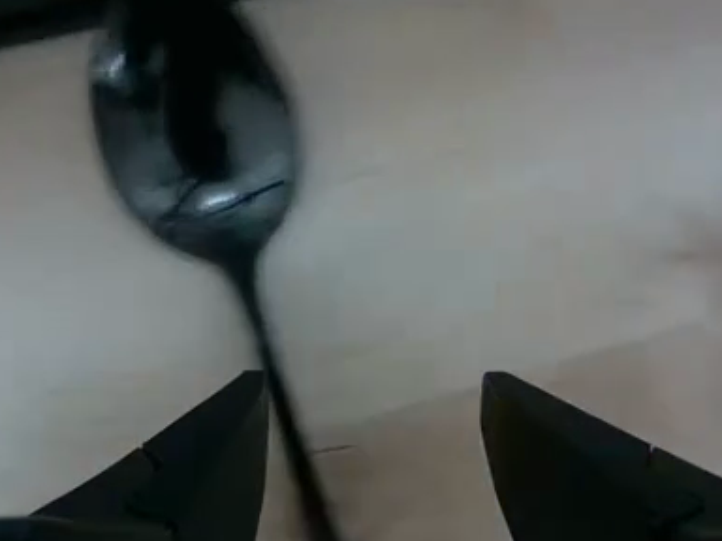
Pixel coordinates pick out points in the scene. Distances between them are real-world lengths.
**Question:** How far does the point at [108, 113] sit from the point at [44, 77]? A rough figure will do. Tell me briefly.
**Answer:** 0.02 m

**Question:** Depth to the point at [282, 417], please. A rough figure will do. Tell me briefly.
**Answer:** Depth: 0.13 m.

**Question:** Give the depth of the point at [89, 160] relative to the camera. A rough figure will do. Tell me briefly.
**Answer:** Roughly 0.13 m.

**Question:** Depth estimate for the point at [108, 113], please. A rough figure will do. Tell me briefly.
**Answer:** Maybe 0.12 m.

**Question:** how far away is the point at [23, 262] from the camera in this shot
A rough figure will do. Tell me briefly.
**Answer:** Looks like 0.12 m.

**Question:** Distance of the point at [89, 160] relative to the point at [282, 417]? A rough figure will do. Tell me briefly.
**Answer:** Close to 0.07 m.

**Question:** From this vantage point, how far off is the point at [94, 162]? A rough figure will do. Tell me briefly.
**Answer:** 0.13 m or so.

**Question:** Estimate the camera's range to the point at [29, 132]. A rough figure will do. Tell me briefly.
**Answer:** 0.12 m from the camera.

